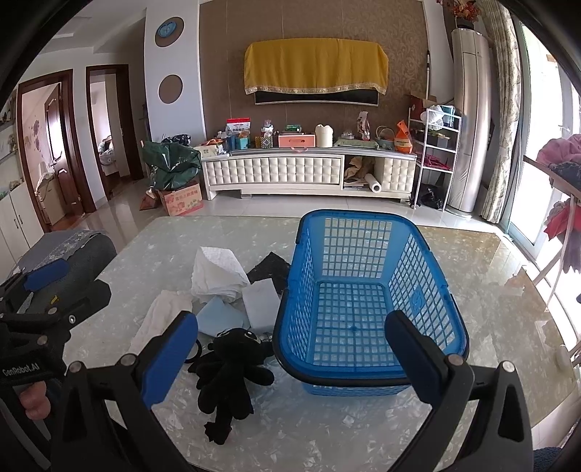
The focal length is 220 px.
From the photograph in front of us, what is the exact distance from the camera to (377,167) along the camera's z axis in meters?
1.663

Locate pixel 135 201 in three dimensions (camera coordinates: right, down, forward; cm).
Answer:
(-174.0, -53.4, 197.1)

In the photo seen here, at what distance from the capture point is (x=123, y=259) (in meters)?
0.446

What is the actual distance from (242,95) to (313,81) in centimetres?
60.8

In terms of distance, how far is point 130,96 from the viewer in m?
1.762

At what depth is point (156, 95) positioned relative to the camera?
148.4 cm

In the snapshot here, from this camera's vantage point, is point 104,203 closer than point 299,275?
No

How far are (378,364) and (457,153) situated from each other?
181.0cm

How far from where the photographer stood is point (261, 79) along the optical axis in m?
1.379

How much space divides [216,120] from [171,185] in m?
0.766

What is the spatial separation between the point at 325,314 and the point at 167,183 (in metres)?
1.576

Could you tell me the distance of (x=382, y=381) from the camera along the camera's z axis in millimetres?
140

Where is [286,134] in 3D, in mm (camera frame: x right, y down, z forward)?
(-39, -809, 1409)

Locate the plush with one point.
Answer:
(232, 370)

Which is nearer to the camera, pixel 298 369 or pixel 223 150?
pixel 298 369

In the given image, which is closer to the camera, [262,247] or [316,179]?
[262,247]

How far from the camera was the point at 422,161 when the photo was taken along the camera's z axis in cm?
134.8

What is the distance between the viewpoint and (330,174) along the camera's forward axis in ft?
5.139
